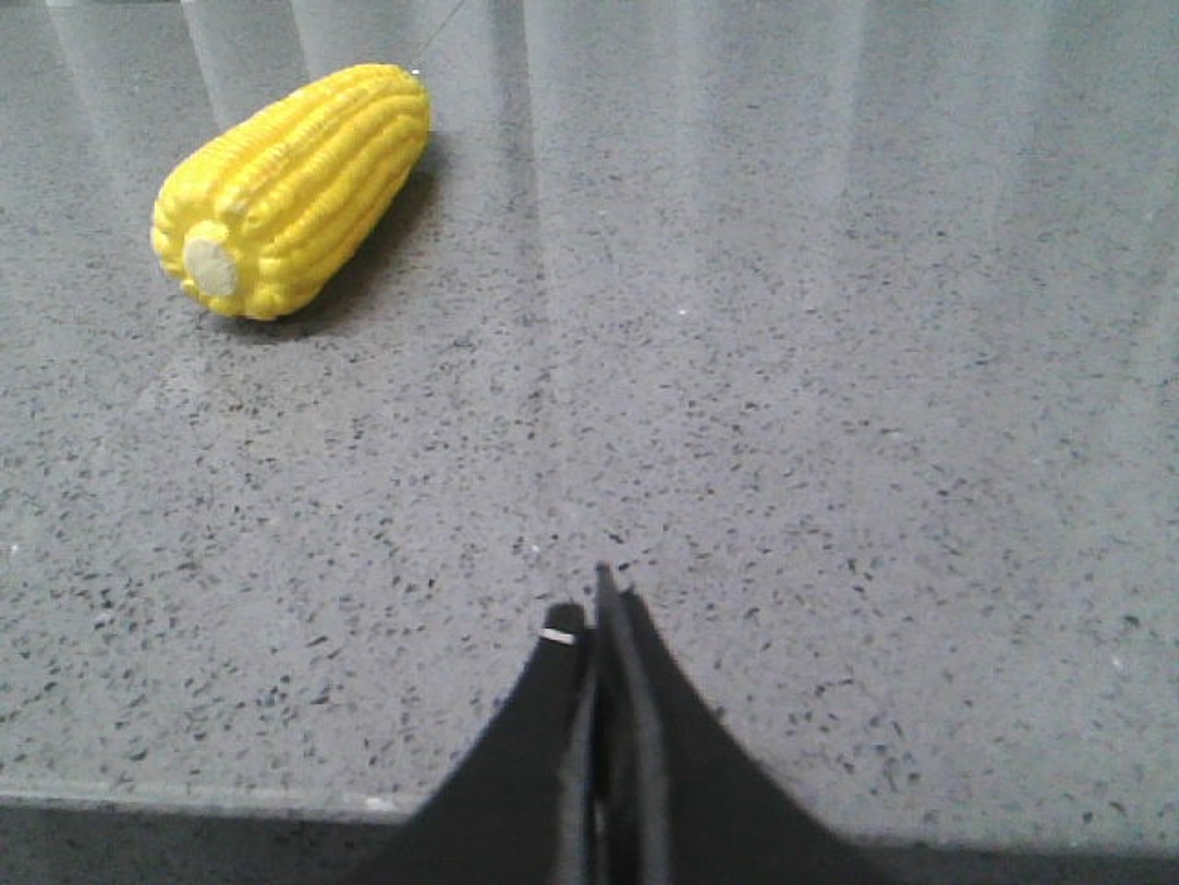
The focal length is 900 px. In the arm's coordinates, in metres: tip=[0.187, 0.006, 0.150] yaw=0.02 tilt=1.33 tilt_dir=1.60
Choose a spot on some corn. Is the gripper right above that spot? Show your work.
Corn: pixel (260, 216)
Going straight down, the gripper lands at: (625, 857)
Offset right in the picture ≈ -0.092 m
Offset up in the picture ≈ 0.161 m
Picture right, in the arm's axes = (cos(yaw), sin(yaw)) = (cos(0.02), sin(0.02)) = (1.000, 0.020)
Picture up, in the arm's axes = (-sin(yaw), cos(yaw)) = (-0.020, 1.000)
Move = offset right × picture right + offset up × picture up = -0.092 × (1.000, 0.020) + 0.161 × (-0.020, 1.000) = (-0.095, 0.159) m
Goal = tip + move = (0.187, 0.006) + (-0.095, 0.159) = (0.092, 0.165) m
Length of the move = √((-0.095)² + 0.159²) = 0.185 m
Lined up (within 0.02 m)? 0.185 ≥ 0.02, so no
